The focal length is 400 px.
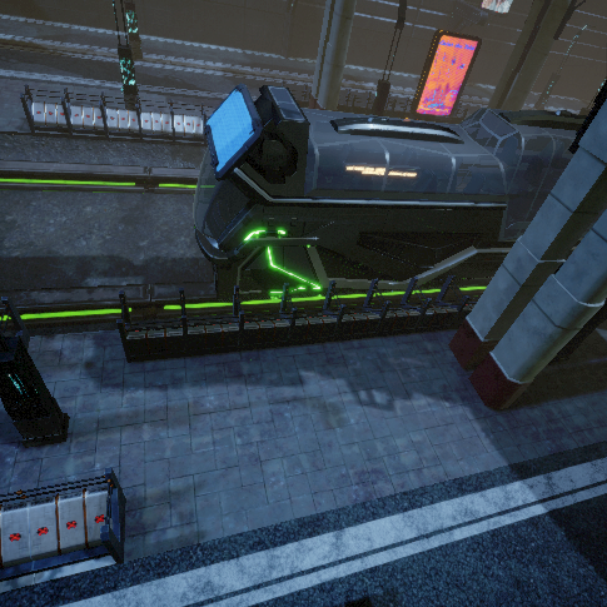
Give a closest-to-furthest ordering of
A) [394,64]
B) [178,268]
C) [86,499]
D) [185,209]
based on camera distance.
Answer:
[86,499], [178,268], [185,209], [394,64]

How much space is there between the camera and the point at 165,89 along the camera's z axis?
20698 millimetres

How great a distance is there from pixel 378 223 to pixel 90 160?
40.4 feet

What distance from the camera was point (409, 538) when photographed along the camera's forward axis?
7.13 m

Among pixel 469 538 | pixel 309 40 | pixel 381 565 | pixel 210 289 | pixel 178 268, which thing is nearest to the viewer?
pixel 381 565

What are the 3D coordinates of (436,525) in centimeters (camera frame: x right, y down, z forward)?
(256, 427, 737)

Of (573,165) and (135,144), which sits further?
(135,144)

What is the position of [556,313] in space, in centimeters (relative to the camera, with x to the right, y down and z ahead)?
(491, 21, 745)

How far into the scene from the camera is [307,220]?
926 centimetres

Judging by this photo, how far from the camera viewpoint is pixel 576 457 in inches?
349

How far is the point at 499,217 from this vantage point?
10.7 meters

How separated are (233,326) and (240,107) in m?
4.73

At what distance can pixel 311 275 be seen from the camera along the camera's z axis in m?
11.0

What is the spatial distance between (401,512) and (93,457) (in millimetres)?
5849

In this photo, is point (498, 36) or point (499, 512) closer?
point (499, 512)

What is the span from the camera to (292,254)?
33.8 ft

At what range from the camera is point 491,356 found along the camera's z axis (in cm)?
915

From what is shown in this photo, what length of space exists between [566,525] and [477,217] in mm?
7395

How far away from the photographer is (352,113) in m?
21.8

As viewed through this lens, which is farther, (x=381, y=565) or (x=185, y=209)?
(x=185, y=209)

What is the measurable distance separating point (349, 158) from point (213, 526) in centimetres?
901

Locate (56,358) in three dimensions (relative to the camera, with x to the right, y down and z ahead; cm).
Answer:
(-523, 120, 888)

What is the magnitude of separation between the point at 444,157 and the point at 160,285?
29.7 ft
